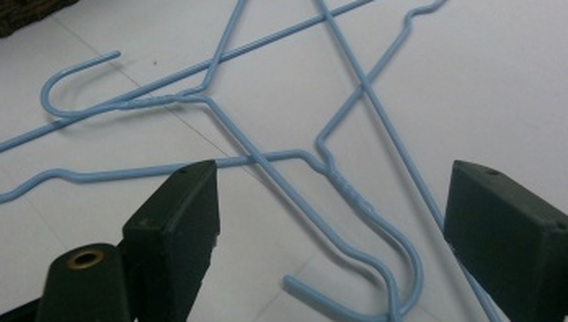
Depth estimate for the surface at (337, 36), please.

Roughly 26.2 cm

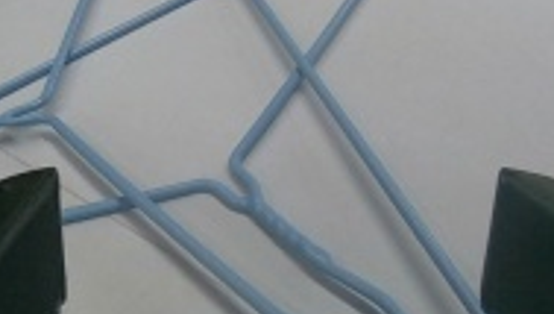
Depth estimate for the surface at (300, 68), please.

Roughly 25.8 cm

